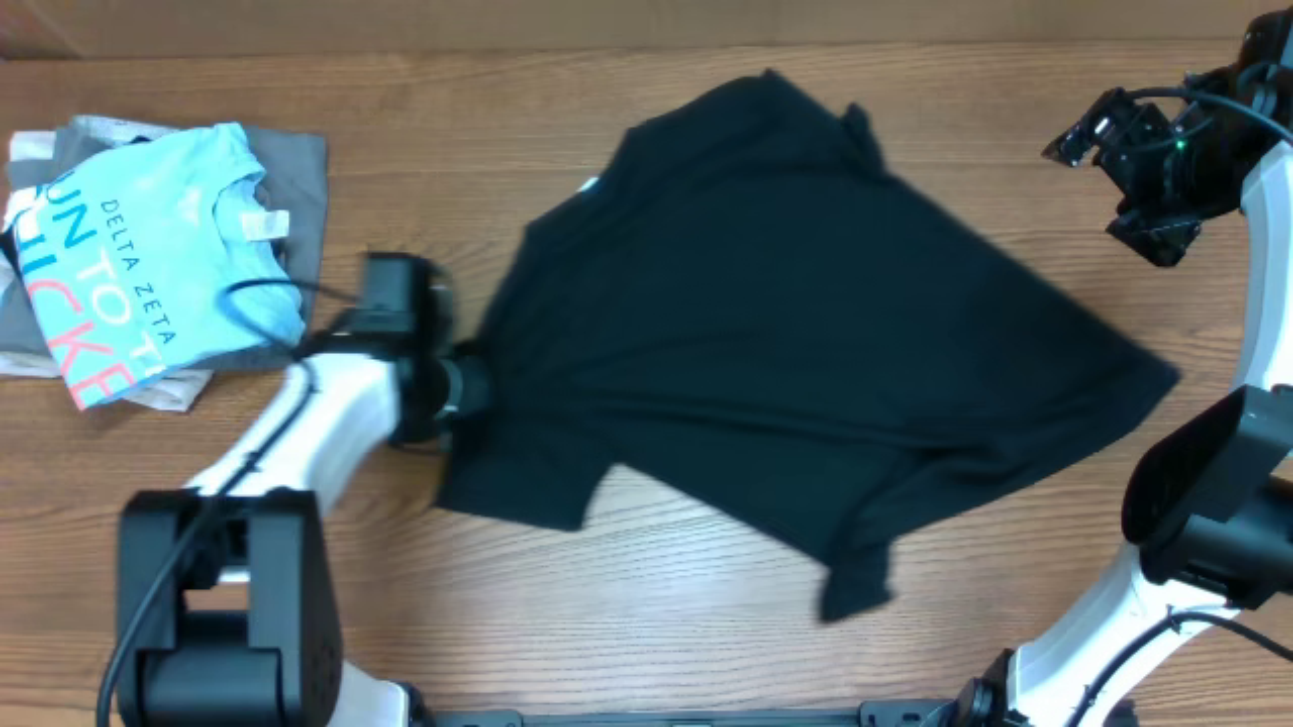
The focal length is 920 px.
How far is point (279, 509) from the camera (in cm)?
44.8
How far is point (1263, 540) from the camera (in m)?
0.496
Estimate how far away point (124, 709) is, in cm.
44.2
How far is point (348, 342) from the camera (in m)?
0.642
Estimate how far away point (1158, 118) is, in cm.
71.8
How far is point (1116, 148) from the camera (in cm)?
71.1
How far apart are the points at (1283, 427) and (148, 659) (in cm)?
56.7
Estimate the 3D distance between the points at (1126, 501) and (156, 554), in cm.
53.9
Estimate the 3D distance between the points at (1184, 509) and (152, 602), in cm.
53.0
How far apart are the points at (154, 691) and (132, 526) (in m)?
0.080
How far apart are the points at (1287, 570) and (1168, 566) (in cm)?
5.7
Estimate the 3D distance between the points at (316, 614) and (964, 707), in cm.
51.0
